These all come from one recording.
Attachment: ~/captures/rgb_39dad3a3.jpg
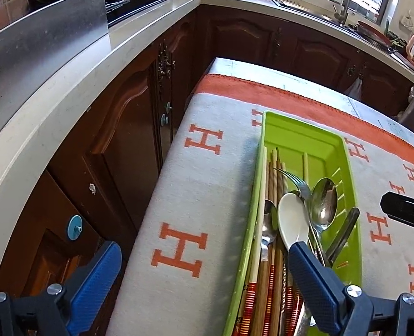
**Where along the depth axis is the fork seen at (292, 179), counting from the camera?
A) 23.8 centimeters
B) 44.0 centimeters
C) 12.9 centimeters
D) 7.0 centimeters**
A

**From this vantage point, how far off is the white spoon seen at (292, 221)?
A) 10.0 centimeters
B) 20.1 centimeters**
B

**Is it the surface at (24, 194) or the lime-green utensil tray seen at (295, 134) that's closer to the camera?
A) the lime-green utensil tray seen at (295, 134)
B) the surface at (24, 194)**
B

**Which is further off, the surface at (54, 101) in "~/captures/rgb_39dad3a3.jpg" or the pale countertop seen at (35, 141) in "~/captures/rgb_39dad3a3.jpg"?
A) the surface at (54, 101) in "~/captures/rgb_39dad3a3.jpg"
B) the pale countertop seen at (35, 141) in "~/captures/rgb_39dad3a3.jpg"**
A

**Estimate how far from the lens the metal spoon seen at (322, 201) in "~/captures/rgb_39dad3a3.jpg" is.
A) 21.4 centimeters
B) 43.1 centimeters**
A

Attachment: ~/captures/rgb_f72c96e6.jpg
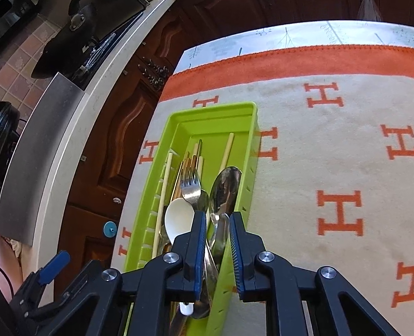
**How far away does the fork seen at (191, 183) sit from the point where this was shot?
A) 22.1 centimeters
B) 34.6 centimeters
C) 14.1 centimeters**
A

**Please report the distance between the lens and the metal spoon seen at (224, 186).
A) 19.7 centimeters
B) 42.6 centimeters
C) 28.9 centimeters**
A

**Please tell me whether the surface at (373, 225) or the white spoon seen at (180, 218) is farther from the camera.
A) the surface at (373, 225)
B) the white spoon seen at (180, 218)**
B

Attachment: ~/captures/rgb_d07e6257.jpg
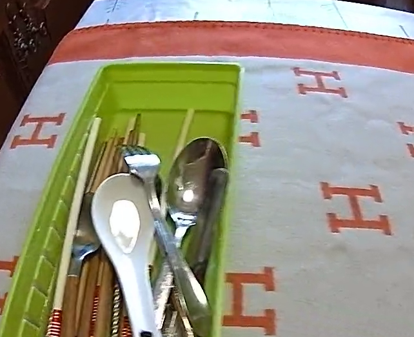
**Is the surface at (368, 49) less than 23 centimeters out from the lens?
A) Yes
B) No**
B

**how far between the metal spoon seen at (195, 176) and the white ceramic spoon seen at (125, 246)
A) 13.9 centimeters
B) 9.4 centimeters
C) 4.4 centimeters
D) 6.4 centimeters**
D

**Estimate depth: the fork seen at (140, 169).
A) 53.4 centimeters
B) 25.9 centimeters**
B

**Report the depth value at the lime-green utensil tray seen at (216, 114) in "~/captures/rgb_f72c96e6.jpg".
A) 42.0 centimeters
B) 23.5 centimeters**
B

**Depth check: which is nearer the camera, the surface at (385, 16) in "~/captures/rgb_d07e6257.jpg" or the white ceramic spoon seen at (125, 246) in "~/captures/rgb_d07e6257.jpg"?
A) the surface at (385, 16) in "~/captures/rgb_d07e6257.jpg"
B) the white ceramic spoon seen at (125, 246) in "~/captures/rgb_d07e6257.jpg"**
B

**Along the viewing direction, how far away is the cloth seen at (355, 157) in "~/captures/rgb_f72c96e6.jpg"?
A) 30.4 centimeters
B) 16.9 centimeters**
B

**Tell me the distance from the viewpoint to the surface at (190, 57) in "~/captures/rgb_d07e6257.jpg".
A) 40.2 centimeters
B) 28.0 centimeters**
A

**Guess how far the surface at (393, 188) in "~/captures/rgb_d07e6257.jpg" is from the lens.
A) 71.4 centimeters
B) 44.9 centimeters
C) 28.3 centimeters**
C

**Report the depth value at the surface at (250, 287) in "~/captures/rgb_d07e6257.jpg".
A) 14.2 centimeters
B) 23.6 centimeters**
B

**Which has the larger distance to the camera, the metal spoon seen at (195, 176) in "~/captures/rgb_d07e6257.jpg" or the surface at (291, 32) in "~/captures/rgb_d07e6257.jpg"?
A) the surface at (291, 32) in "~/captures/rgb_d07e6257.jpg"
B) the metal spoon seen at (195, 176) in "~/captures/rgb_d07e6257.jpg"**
A

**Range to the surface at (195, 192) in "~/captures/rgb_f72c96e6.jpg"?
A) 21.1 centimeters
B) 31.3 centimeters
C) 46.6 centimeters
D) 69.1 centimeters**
A

